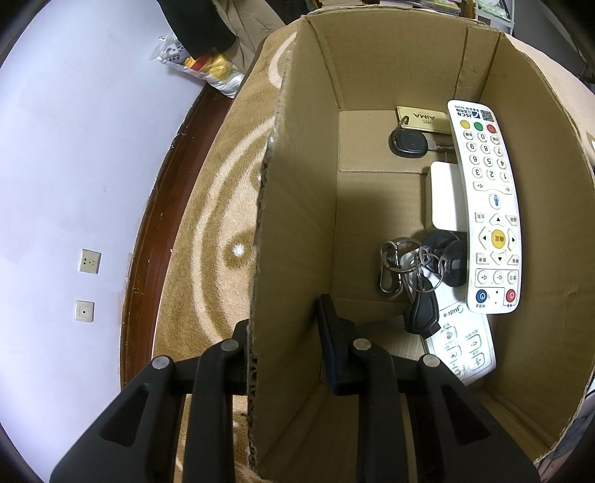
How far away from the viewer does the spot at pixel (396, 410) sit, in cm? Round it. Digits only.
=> 5
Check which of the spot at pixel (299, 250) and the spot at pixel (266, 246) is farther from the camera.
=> spot at pixel (299, 250)
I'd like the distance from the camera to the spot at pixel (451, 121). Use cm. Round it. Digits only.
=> 12
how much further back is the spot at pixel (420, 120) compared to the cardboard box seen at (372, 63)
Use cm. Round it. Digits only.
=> 3
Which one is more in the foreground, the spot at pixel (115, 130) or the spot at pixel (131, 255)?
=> spot at pixel (115, 130)
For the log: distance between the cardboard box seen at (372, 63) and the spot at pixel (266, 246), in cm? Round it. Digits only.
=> 16
